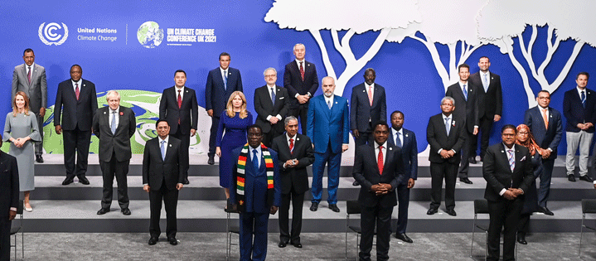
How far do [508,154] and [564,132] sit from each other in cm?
466

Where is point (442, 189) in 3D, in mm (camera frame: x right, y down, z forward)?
(1690, 697, 8938)

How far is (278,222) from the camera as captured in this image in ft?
25.5

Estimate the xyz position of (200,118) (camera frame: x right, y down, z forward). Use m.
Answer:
(-1.47, -0.18, 10.35)

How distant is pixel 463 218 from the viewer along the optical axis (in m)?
8.58

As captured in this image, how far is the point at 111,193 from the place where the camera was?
7.83m

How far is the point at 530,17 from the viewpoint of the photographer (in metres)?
11.4

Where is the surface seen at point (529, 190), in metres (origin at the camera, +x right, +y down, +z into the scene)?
(2.15, 0.55, 7.20)

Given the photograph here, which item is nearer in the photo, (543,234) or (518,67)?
(543,234)

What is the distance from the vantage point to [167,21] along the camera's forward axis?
33.2 feet

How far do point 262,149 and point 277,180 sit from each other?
3.42 feet

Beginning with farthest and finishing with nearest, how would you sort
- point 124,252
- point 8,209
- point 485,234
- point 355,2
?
1. point 355,2
2. point 485,234
3. point 124,252
4. point 8,209

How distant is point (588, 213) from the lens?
312 inches

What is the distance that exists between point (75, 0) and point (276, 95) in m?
3.54

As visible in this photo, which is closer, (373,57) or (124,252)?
(124,252)

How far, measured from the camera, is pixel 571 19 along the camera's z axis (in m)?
11.5

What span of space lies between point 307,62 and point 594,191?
160 inches

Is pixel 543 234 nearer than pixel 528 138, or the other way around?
pixel 528 138

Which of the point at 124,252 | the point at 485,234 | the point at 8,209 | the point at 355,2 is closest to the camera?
the point at 8,209

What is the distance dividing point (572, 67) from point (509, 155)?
5144 mm

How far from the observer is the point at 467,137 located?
31.8 ft

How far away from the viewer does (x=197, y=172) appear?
9.53 m

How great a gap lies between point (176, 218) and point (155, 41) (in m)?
3.60
